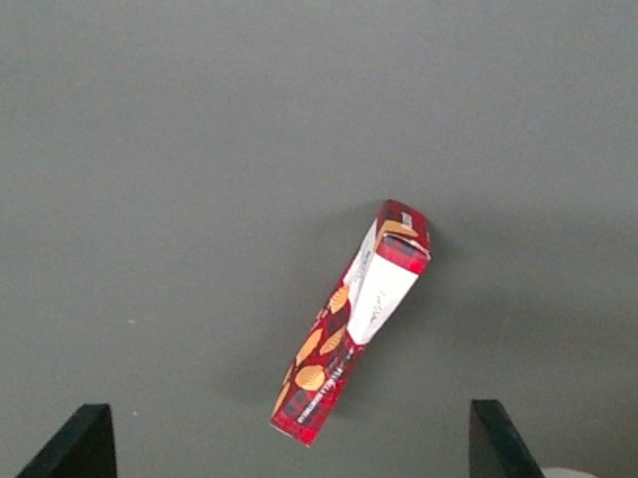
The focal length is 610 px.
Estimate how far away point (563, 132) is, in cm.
53.8
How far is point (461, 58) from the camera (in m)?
0.53
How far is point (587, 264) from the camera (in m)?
0.56
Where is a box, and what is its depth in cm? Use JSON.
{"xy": [387, 264], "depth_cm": 48.0}
